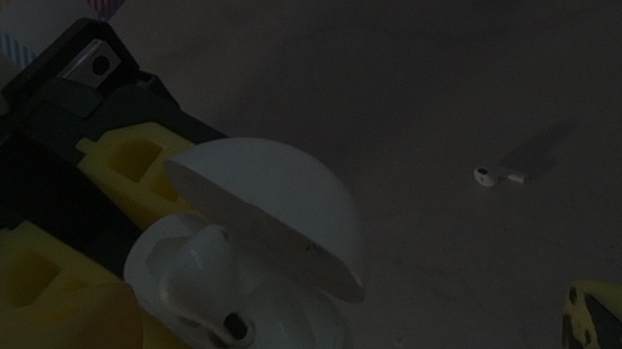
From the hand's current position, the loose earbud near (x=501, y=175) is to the right.
